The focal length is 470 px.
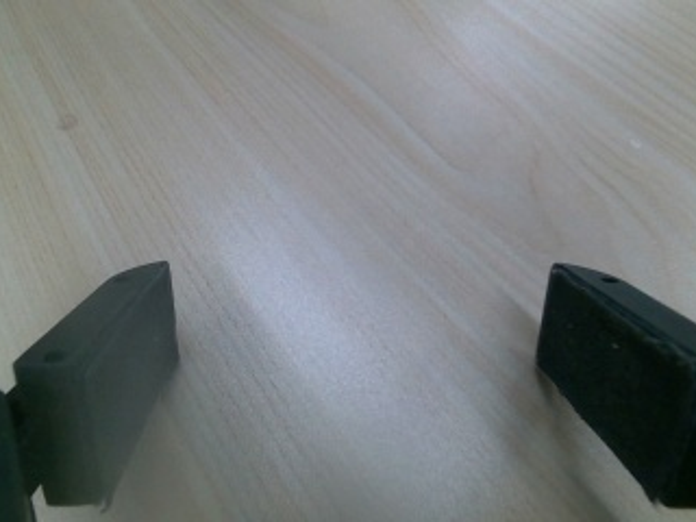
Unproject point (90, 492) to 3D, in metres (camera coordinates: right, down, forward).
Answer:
(-0.036, 0.033, 0.064)

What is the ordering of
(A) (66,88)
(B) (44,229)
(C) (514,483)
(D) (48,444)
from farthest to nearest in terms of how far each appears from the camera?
(A) (66,88)
(B) (44,229)
(C) (514,483)
(D) (48,444)

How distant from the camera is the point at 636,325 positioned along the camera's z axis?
0.069m

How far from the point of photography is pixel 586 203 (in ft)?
0.423

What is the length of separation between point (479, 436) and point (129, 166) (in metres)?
0.111

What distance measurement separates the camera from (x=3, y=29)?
0.152 metres

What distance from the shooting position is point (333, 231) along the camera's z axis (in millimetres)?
121

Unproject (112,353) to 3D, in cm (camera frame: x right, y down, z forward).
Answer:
(-3.4, 1.3, 6.6)

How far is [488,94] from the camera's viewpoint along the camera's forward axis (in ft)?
0.482

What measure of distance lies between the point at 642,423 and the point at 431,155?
0.086 m

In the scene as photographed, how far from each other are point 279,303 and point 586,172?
9.1cm

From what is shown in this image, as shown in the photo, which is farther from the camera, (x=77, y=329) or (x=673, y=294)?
(x=673, y=294)

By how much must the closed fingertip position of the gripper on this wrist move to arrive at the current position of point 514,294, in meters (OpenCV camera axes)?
(0.038, 0.002, 0.002)

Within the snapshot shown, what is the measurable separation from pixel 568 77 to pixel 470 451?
0.391ft

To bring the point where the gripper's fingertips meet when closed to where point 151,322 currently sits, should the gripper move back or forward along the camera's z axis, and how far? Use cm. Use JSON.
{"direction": "back", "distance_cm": 3.3}

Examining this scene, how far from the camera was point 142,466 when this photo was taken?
92 mm

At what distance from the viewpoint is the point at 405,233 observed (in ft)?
0.398

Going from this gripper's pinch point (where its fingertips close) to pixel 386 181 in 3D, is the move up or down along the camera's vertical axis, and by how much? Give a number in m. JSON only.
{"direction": "up", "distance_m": 0.028}

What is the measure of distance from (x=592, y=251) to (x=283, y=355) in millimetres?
81

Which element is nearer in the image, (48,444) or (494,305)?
(48,444)

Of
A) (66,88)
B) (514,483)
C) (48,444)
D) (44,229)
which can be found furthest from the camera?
(66,88)

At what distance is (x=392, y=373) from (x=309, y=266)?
3.2cm

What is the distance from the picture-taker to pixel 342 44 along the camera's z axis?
15.5 centimetres

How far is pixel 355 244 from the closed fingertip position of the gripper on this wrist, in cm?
1.2

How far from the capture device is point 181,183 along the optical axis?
0.410ft

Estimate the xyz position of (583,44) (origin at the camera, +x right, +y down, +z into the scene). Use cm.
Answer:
(7.7, -7.1, 16.0)

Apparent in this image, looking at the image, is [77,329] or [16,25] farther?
[16,25]
